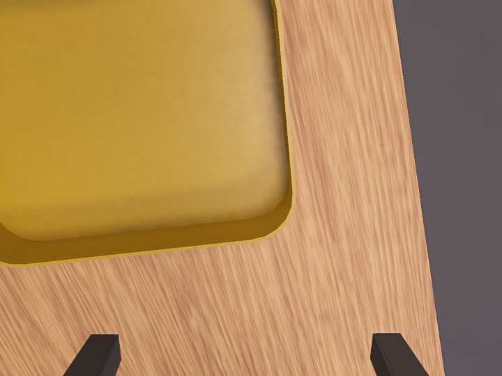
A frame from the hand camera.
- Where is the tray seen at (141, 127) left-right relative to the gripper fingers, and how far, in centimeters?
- About 6.1 centimeters to the left.
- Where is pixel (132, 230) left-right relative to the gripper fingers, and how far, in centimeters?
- About 7.2 centimeters to the left.
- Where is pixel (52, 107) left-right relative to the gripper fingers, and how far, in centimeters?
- About 11.0 centimeters to the left.
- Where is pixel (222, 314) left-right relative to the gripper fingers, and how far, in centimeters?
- About 1.7 centimeters to the left.
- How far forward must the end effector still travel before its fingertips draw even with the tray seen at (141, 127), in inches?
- Looks like 5.7 inches.
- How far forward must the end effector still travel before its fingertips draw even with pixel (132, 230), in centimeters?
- Pixel (132, 230): 14.8 centimeters.
